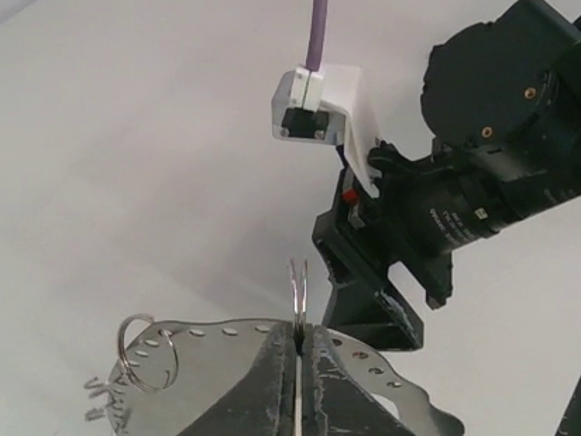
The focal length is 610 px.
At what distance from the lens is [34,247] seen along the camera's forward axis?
1.695 ft

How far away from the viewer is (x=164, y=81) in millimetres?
650

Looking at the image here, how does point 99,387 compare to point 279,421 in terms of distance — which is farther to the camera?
point 99,387

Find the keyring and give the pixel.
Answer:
(298, 292)

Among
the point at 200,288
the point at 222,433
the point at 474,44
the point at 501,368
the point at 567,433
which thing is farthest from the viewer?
the point at 200,288

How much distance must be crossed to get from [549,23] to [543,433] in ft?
0.96

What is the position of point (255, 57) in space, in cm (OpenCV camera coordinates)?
(-3.7, -17.3, 67.3)

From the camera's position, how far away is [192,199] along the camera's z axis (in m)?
0.55

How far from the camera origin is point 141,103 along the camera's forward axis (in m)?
0.63

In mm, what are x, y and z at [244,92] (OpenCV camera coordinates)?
(-47, -128, 638)

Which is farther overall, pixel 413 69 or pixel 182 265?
pixel 413 69

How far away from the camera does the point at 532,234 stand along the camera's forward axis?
0.52 meters

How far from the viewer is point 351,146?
0.33 m

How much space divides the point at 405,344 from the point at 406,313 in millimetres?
23

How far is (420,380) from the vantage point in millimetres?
434

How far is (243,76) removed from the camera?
2.142 ft

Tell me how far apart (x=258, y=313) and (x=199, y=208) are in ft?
0.40

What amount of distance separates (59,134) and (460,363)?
429 mm
